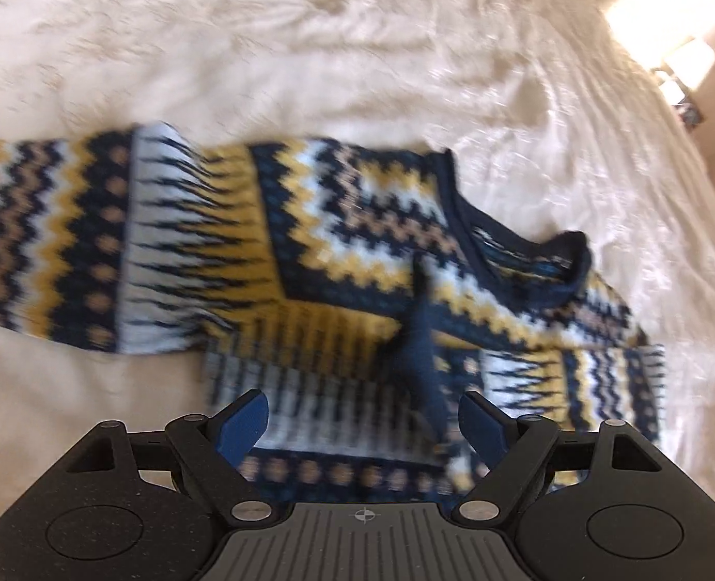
Q1. What's the straight distance from the point at (397,417) over to the point at (89,389)? Use millimeters. Number only.
A1. 168

Q2. Camera-to-point at (89,389) range? Use millimeters. Number only.
A2. 155

Q3. Please tell me whether the point at (623,459) or the point at (337,87) is farther from the camera.
A3. point at (337,87)

Q4. What's the camera's distance to the point at (480,188)? Use millimeters. Number only.
A4. 311

Q5. Estimate the distance between the camera and the point at (397,417). Use millimeters. Number only.
A5. 209

Q6. Can you measure the point at (372,487) to the point at (480,188)? Use millimeters. Number only.
A6. 249

Q7. what depth is the point at (372,487) at
Use millimeters. Number only.
A7. 188

Q8. Need depth of the point at (122,314) from the camera. Use millimeters. Number only.
A8. 167

